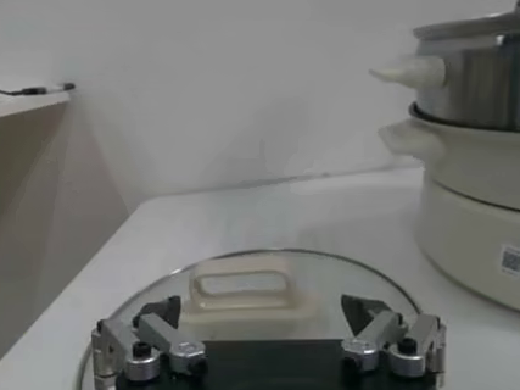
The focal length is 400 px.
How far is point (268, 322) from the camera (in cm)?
33.3
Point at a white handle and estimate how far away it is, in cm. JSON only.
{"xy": [409, 138], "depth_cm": 34.3}
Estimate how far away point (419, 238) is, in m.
0.411
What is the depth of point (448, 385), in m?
0.259
